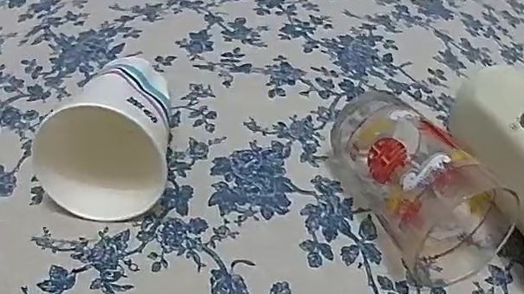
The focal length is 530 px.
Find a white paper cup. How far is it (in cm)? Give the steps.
Pixel: (100, 148)
Edge pixels: (72, 96), (158, 200)
Apparent size = √((158 - 72)² + (200 - 96)²) = 135 px
Real size ≈ 6.9 cm
Distance from the camera = focal length · real size / apparent size = 530 · 6.9 / 135 = 27.1 cm
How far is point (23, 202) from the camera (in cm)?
28.7
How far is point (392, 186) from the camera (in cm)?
25.4
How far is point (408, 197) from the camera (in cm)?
24.5
